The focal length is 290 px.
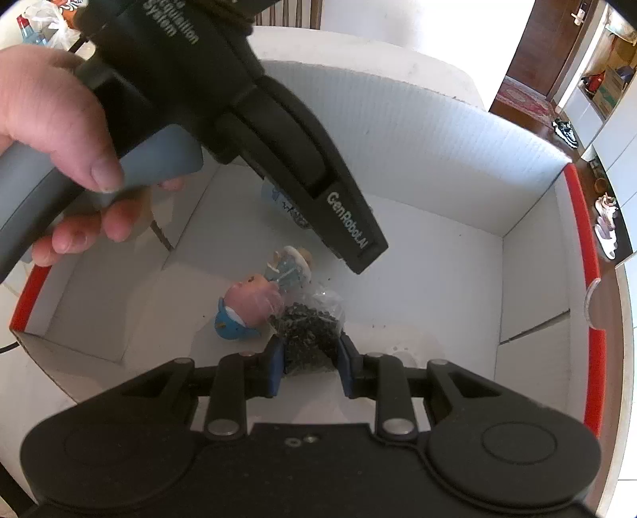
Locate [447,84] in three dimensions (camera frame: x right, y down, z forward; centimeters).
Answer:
(19.3, -24.9, 31.8)

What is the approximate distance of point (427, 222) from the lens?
21.6 centimetres

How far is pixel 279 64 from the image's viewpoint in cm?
15.2

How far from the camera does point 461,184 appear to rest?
0.187m

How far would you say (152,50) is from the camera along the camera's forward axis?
2.06 inches

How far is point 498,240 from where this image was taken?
21.0 centimetres

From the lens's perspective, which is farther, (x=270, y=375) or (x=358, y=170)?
(x=358, y=170)

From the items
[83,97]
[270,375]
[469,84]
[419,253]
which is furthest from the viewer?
[469,84]

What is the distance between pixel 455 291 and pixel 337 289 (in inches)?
3.39

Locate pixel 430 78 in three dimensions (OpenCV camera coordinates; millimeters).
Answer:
(168, -256, 320)

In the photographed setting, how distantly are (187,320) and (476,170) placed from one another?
220 mm

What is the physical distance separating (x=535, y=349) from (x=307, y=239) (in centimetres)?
16.6

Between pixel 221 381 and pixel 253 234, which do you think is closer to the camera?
pixel 221 381

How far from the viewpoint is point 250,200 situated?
0.219 meters

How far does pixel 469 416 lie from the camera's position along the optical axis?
0.174 feet

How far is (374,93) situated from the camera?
0.159m

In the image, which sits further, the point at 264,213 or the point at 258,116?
the point at 264,213

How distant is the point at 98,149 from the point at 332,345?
0.112 m

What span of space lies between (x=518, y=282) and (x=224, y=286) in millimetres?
205

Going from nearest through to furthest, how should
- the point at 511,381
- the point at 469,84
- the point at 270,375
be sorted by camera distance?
1. the point at 270,375
2. the point at 511,381
3. the point at 469,84

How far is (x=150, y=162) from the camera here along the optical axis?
9.4cm

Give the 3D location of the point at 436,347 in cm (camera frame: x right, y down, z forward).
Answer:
(8.4, 5.4, 17.4)
